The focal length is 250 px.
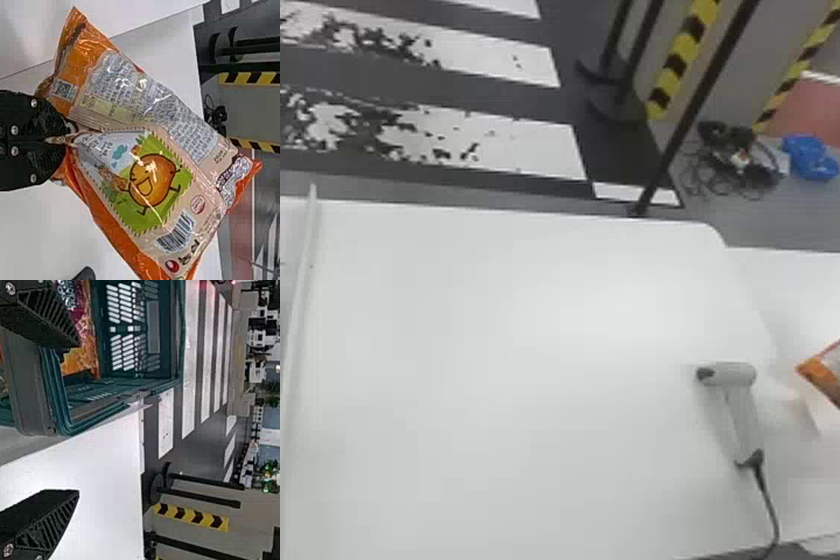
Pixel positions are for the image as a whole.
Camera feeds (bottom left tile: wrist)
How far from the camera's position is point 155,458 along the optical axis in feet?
8.71

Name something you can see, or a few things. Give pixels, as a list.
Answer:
- bag [82, 352]
- crate [101, 397]

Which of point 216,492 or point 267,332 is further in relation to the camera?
point 267,332

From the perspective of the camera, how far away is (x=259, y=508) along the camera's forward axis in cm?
255.5

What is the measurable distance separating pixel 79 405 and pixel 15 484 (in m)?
0.17

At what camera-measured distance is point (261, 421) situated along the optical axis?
13.57 m

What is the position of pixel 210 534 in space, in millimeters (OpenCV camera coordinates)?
(702, 1145, 2441)

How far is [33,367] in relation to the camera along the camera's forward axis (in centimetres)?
20.3

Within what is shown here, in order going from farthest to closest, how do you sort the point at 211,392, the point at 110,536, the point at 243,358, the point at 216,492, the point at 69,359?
the point at 243,358
the point at 211,392
the point at 216,492
the point at 110,536
the point at 69,359

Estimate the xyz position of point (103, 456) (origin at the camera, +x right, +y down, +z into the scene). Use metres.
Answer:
(-0.075, 0.077, 0.546)

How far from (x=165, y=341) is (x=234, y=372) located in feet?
22.10

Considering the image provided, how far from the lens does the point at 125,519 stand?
654 millimetres

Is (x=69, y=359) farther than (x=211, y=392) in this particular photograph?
No

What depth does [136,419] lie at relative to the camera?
0.65 meters

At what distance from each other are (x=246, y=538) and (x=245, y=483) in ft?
24.57

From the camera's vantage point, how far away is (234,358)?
648.4cm

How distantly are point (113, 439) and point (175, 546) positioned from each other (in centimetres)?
145.7

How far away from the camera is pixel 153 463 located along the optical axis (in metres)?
2.61
